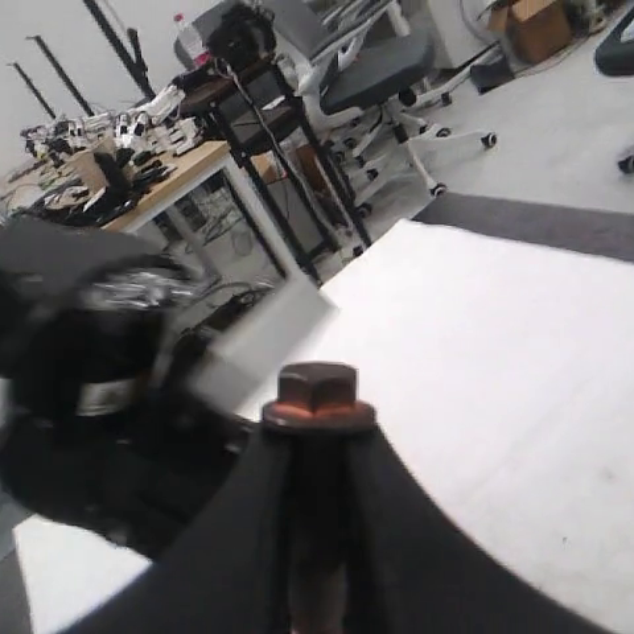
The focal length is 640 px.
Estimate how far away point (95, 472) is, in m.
0.24
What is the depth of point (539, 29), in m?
3.01
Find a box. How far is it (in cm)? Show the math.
Pixel: (535, 25)
Opposite edges: (495, 31), (571, 31)
Apparent size = 571 - 495 = 76 px
Physical size ≈ 34.7 cm
Distance from the camera = focal length · physical size / apparent size = 640 · 34.7 / 76 = 292.2 cm
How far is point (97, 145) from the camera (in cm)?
192.8
